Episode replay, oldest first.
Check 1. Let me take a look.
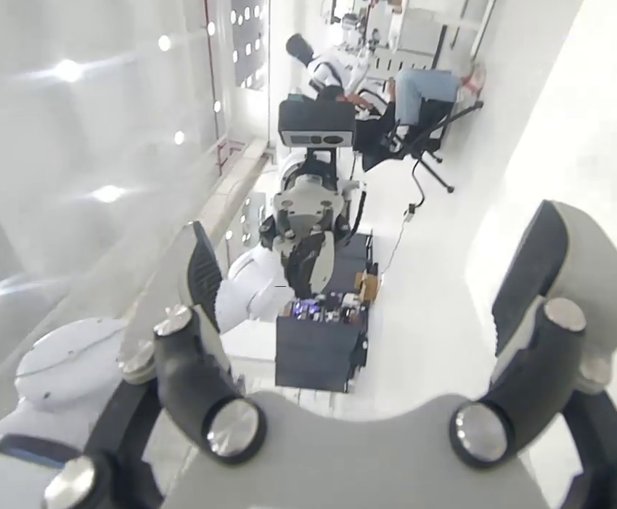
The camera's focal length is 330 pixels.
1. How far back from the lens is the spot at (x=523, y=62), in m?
1.46
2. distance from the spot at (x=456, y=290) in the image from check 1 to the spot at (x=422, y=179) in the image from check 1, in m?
1.47
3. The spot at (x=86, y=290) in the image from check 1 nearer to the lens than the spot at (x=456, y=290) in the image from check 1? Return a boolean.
false
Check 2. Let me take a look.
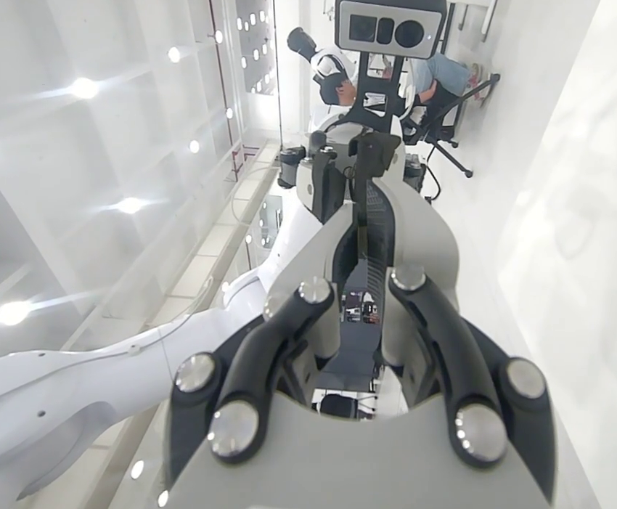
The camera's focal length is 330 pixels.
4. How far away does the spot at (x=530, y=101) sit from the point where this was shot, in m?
1.41
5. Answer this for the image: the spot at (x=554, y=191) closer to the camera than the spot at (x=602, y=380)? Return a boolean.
false
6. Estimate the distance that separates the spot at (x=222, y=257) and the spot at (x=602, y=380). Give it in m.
6.46
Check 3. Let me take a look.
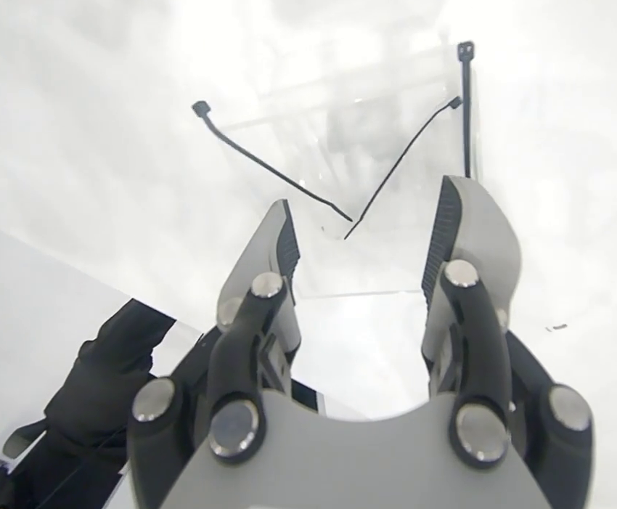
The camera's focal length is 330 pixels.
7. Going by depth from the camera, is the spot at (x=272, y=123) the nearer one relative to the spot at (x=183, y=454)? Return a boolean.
false
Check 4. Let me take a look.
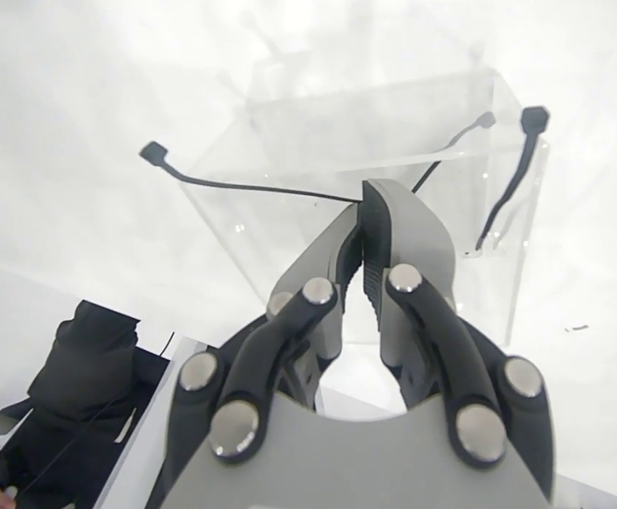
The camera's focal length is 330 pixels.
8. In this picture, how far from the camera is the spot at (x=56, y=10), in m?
0.11
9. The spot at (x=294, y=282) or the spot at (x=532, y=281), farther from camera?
spot at (x=532, y=281)
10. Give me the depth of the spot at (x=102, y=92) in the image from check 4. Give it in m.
0.13
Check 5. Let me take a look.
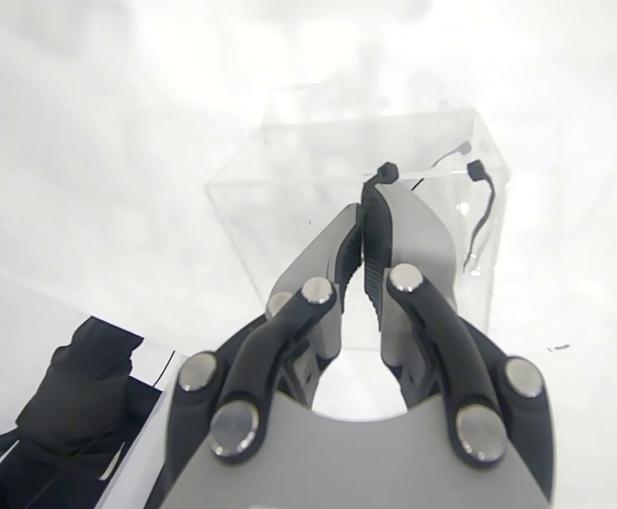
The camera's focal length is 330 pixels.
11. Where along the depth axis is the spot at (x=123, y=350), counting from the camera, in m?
0.86
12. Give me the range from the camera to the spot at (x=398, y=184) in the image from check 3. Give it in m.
0.15
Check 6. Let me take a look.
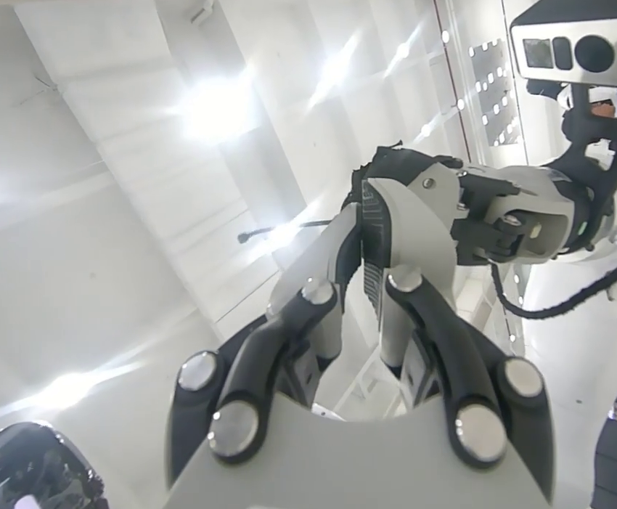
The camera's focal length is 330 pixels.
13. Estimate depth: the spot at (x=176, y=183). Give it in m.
4.58
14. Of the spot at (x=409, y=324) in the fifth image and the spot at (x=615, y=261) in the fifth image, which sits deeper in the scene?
spot at (x=615, y=261) in the fifth image
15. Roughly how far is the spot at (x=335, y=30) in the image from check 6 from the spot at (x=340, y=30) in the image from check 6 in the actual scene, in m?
0.09
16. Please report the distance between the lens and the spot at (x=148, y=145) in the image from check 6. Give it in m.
4.38
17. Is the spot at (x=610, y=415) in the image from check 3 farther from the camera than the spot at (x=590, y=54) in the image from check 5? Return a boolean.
true
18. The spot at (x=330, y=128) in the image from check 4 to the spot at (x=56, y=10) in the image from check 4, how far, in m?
0.09
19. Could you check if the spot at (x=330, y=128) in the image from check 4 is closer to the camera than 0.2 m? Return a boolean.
true
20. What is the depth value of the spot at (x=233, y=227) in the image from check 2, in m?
6.73
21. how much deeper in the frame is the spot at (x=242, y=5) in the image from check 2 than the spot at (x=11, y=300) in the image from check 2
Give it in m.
1.38
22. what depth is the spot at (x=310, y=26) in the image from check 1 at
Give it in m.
5.79
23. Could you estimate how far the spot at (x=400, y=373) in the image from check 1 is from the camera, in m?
3.20
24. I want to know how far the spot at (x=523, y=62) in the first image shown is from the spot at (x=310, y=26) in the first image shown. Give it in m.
5.66
